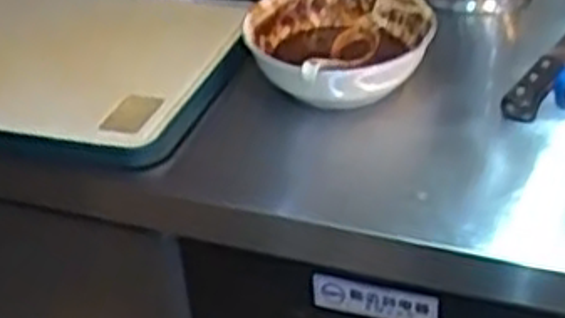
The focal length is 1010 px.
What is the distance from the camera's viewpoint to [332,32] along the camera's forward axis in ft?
3.38

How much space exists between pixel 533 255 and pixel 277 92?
0.993ft

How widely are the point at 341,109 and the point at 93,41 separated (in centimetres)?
35.1

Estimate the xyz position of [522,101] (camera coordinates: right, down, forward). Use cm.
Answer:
(22.1, -5.4, 92.5)

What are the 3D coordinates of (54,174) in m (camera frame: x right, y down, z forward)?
(-0.204, 0.015, 0.925)

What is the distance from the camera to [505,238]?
78.3cm

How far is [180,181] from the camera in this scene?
890 mm

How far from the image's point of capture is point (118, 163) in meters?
0.90

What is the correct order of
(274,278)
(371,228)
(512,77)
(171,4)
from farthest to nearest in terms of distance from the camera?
(171,4), (512,77), (274,278), (371,228)

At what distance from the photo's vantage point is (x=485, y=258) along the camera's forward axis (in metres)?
0.78

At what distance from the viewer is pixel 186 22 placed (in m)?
1.12

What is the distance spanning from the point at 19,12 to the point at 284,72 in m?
0.43

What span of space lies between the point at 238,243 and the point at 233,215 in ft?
0.10

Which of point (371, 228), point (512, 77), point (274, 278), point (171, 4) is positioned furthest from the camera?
point (171, 4)

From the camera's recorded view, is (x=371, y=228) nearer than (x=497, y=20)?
Yes

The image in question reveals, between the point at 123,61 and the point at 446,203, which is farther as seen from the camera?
the point at 123,61

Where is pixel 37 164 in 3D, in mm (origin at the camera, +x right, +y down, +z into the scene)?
(-219, 6, 929)

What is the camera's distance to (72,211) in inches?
36.51

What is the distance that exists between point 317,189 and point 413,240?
105 millimetres

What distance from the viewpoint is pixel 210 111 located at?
963mm

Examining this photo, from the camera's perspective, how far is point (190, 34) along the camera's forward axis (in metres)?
1.12

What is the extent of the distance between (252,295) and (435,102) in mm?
255

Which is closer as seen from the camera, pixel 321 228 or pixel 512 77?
pixel 321 228
